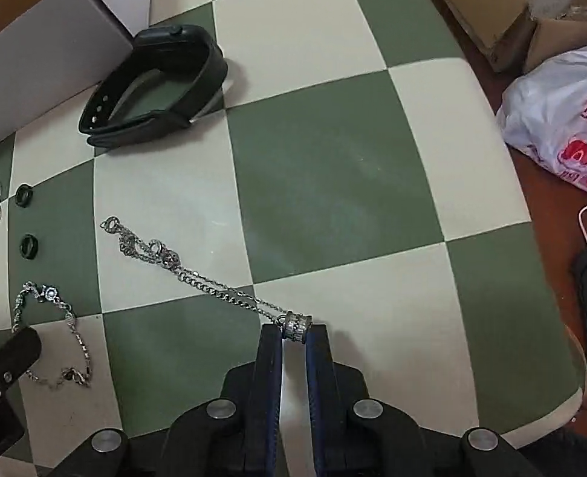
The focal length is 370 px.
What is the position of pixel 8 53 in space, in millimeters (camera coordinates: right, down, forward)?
(-147, -96, 132)

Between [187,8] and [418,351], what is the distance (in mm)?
214

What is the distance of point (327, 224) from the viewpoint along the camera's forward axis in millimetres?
143

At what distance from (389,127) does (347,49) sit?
0.05 meters

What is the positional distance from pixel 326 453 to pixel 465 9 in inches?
27.59

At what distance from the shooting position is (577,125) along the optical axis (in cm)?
41.2

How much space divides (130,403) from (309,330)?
93mm

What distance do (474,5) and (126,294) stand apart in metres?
0.67

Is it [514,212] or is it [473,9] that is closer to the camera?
[514,212]

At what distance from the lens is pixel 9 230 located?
0.18 metres

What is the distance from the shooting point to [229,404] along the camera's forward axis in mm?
74

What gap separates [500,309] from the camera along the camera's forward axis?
12.5 cm

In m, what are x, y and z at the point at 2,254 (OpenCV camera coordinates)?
(-0.177, 0.009, 0.176)

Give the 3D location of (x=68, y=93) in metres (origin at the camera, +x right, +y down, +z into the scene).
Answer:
(-0.134, -0.087, 0.181)

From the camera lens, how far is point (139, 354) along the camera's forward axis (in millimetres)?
148

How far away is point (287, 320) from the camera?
0.13 metres

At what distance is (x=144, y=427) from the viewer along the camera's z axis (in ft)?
0.46

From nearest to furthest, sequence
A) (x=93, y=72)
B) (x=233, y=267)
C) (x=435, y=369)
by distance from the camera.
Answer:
(x=435, y=369) → (x=233, y=267) → (x=93, y=72)

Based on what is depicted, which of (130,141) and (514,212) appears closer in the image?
(514,212)

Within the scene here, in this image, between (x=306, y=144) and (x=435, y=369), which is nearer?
(x=435, y=369)

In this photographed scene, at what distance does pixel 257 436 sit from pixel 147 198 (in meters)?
0.12

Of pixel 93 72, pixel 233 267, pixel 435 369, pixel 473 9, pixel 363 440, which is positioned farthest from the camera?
pixel 473 9

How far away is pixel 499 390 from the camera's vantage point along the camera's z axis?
0.12 meters
